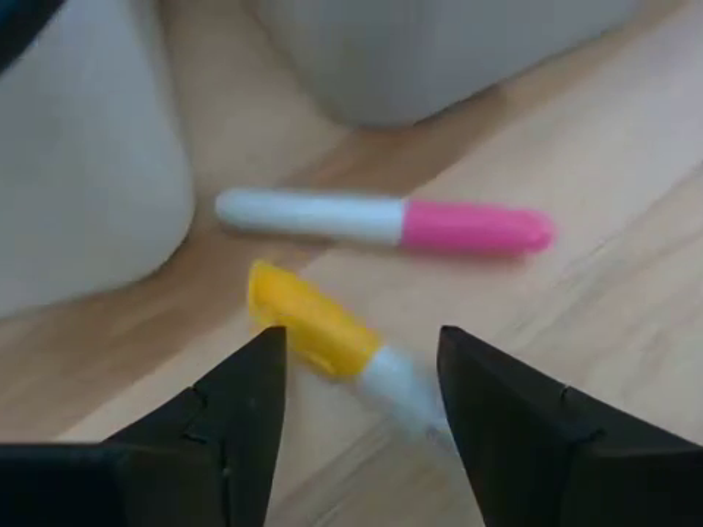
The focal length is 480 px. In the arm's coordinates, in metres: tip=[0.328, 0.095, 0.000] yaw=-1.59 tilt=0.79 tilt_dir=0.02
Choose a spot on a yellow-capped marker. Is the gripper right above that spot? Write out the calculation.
Yellow-capped marker: pixel (327, 334)
Where the gripper would land: (365, 357)
Error right in the image ≈ -0.009 m
Error up in the image ≈ 0.006 m
Image right, in the arm's axes = (cos(yaw), sin(yaw)) = (cos(-1.59), sin(-1.59)) = (-0.019, -1.000)
Image up, in the arm's axes = (-sin(yaw), cos(yaw)) = (1.000, -0.019)
Move = error right * image right + error up * image up = -0.009 * (-0.019, -1.000) + 0.006 * (1.000, -0.019) = (0.006, 0.009) m
New position = tip + move = (0.328, 0.095) + (0.006, 0.009) = (0.334, 0.104) m
Length of the move = sqrt(0.006^2 + 0.009^2) = 0.011 m
Lined up (within 0.02 m)? 0.011 < 0.02, so yes
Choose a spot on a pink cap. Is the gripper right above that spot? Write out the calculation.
Pink cap: pixel (478, 227)
Where the gripper would land: (365, 357)
Error right in the image ≈ 0.030 m
Error up in the image ≈ 0.034 m
Image right, in the arm's axes = (cos(yaw), sin(yaw)) = (cos(-1.59), sin(-1.59)) = (-0.019, -1.000)
Image up, in the arm's axes = (-sin(yaw), cos(yaw)) = (1.000, -0.019)
Move = error right * image right + error up * image up = 0.030 * (-0.019, -1.000) + 0.034 * (1.000, -0.019) = (0.033, -0.031) m
New position = tip + move = (0.328, 0.095) + (0.033, -0.031) = (0.361, 0.064) m
Length of the move = sqrt(0.033^2 + (-0.031)^2) = 0.045 m
Lined up (within 0.02 m)? 0.045 >= 0.02, so no
